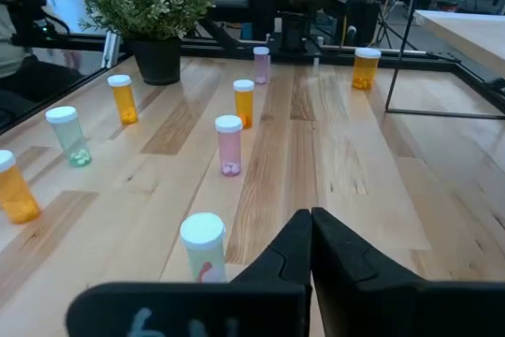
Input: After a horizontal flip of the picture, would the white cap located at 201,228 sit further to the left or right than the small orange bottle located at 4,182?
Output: left
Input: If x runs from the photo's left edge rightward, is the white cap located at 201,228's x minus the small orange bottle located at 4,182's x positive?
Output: yes
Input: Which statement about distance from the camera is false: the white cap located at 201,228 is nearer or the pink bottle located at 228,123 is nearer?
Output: the pink bottle is nearer
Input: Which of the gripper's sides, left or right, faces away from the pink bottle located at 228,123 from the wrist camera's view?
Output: right
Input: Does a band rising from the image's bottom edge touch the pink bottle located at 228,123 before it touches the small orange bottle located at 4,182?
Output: no
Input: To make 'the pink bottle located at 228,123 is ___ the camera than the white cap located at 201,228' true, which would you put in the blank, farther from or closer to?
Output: farther from
